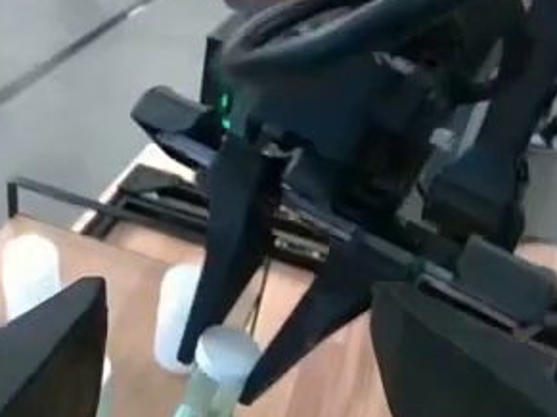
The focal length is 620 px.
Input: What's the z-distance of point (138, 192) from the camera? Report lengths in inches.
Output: 28.7 inches
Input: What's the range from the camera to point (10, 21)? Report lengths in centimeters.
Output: 329.1 centimeters
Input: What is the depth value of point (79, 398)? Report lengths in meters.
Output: 0.083 meters
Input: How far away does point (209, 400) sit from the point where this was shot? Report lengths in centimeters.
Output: 25.1 centimeters
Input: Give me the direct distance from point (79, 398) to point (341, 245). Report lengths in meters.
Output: 0.183 meters
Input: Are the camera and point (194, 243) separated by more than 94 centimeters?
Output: no
